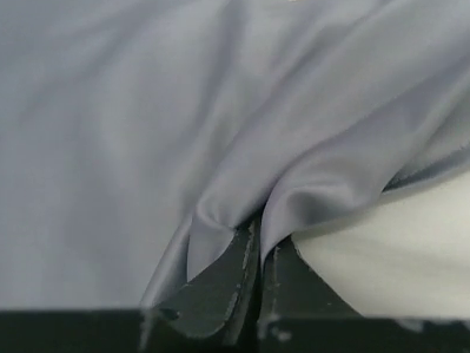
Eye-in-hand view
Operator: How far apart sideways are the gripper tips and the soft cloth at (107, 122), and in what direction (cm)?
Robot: Left by 8.8 cm
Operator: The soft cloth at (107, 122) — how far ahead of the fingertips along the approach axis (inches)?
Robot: 3.4 in
